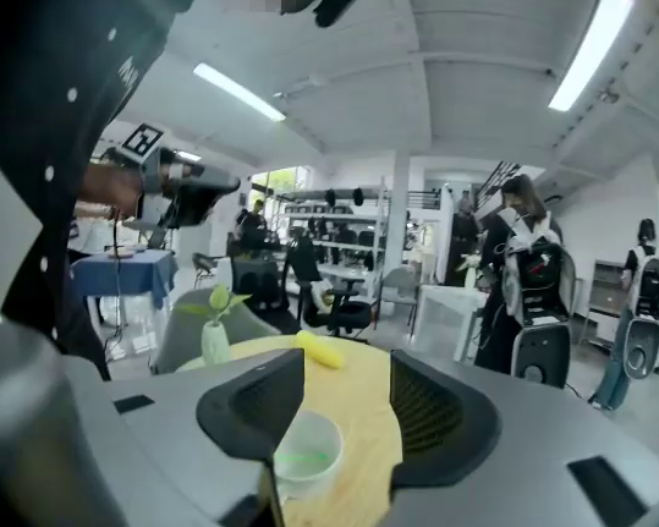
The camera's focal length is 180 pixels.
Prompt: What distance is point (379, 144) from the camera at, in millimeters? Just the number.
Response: 2825

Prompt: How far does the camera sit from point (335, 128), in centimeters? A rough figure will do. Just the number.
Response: 303

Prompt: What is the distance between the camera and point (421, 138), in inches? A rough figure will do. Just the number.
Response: 96

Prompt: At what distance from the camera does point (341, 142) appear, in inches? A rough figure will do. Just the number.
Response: 125

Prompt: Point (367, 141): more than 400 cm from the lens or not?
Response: no

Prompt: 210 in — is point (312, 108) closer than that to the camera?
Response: yes

